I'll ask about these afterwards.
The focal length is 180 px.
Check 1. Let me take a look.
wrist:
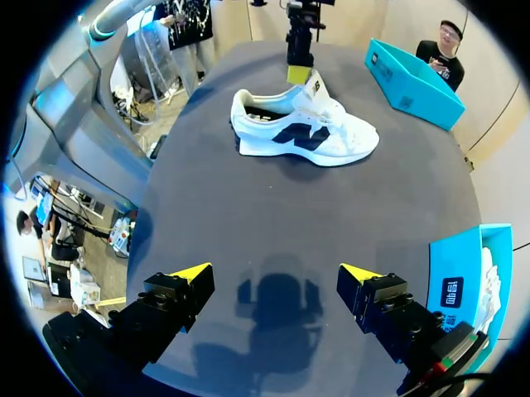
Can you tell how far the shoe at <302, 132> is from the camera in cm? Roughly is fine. Around 27 centimetres
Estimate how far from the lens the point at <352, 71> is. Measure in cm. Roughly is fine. Around 47 centimetres
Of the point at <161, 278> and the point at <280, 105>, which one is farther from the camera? The point at <280, 105>
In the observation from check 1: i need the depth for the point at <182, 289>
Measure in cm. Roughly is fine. Around 7 centimetres
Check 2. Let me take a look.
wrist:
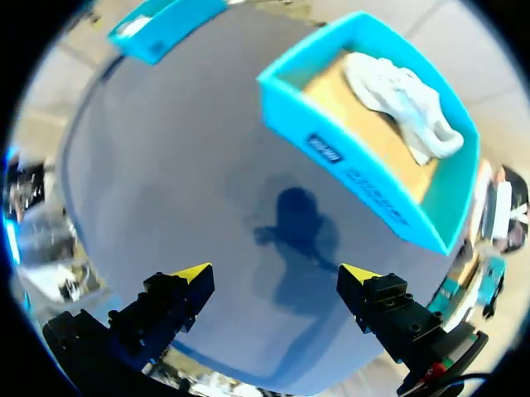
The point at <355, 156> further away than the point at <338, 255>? No
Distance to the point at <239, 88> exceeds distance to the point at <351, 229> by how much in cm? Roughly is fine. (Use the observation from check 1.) Around 16 centimetres
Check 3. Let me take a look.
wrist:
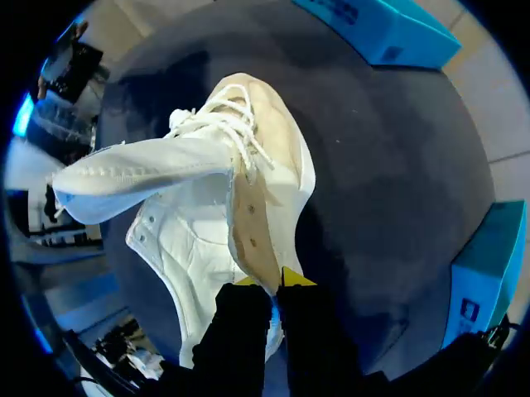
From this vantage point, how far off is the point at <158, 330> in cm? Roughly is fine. Around 22 centimetres
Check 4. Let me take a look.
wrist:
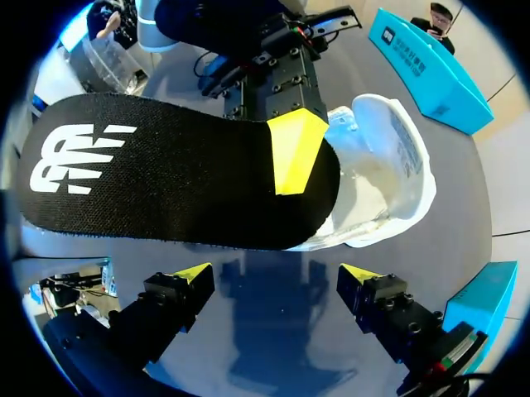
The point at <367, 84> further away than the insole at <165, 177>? Yes
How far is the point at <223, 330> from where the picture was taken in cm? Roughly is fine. Around 18 centimetres
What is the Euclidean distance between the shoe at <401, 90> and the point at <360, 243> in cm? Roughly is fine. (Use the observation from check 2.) Around 30 centimetres
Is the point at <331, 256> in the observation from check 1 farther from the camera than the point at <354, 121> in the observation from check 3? Yes
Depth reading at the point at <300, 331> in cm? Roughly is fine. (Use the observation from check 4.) Around 19 centimetres
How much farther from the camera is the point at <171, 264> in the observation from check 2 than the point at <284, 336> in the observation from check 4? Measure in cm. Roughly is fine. 12 centimetres
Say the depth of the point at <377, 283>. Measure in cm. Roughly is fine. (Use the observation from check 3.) Around 20 centimetres
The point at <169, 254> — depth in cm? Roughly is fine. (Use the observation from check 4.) Around 20 centimetres
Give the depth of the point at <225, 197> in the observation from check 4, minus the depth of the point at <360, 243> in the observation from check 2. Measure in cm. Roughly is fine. -24 centimetres
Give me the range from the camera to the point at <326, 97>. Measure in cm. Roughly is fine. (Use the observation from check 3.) Around 21 centimetres
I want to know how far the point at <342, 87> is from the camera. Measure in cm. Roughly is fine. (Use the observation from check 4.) Around 25 centimetres
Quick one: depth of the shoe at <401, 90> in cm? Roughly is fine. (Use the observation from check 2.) Around 19 centimetres
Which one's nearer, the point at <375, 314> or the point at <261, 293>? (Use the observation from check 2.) The point at <375, 314>
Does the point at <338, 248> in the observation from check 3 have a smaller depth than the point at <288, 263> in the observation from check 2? Yes
